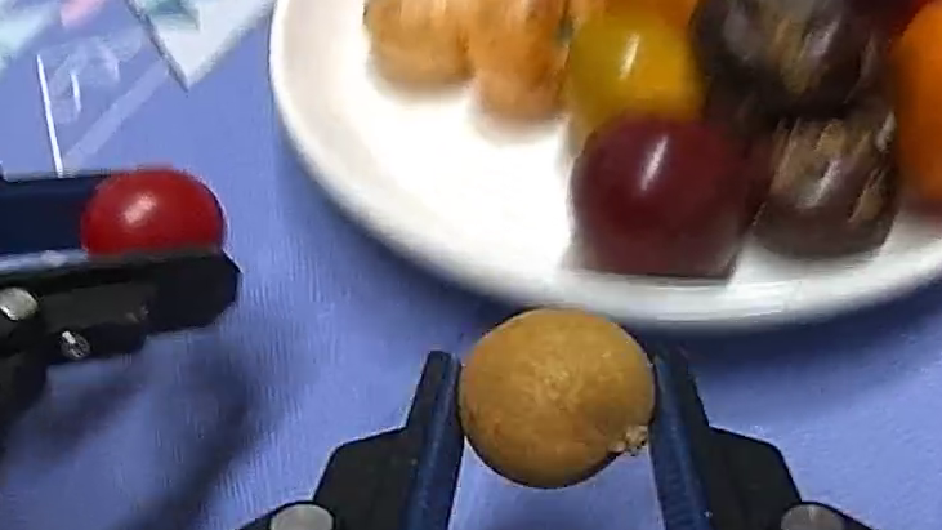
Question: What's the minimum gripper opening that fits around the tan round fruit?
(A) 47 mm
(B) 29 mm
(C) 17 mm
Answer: B

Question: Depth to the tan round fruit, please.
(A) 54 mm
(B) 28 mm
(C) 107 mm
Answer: C

